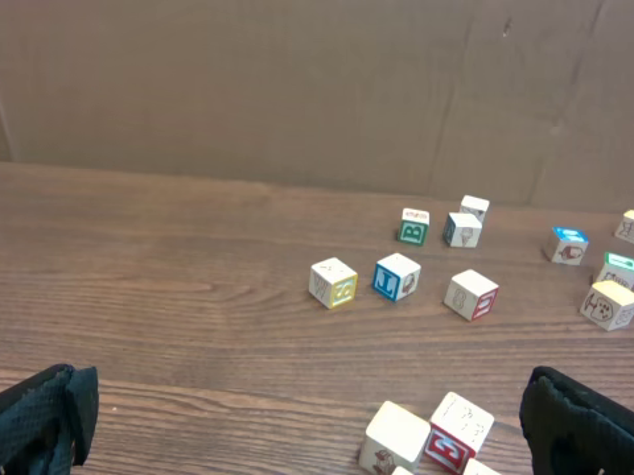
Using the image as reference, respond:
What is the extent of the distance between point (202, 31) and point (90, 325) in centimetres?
39.6

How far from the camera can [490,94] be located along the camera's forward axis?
556 mm

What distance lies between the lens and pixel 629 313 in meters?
0.392

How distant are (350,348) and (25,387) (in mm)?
289

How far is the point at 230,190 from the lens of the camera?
586 mm

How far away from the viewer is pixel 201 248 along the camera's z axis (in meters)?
0.451

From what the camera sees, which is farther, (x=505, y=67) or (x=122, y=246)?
(x=505, y=67)

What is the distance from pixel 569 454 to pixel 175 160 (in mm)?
632

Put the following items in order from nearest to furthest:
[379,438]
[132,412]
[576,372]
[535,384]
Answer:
1. [535,384]
2. [379,438]
3. [132,412]
4. [576,372]

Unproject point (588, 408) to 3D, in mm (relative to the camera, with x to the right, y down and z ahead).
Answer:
(46, 29, 75)

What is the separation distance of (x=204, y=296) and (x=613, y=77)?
0.552 metres

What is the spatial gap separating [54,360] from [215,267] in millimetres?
164

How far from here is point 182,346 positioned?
327 millimetres

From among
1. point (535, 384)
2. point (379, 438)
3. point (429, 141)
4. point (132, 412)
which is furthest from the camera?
point (429, 141)

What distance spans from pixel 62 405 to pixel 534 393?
9.6 centimetres

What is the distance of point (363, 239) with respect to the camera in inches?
19.68

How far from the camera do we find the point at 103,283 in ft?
1.267

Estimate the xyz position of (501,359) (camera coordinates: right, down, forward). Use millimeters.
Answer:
(147, 98, 350)

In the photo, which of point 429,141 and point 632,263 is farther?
point 429,141

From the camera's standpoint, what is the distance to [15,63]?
58.2 cm

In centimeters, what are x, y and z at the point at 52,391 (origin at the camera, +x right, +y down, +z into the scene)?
(-5.0, 2.9, 7.8)

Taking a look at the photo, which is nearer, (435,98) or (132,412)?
(132,412)

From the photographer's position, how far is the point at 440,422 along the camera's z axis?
0.255 metres
